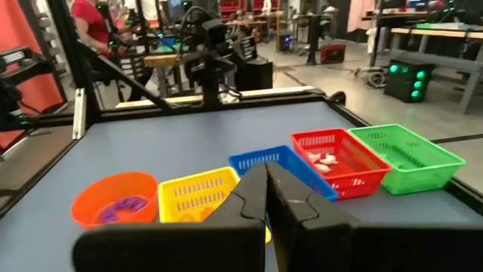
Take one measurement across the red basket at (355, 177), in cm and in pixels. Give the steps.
Physical size ~ 16.4 cm
Opposite edges: (302, 132), (375, 190)
Size in pixels = sqrt((375 - 302)**2 + (190 - 132)**2) = 93 px
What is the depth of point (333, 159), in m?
0.469
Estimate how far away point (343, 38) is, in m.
4.390
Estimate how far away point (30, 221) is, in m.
0.380
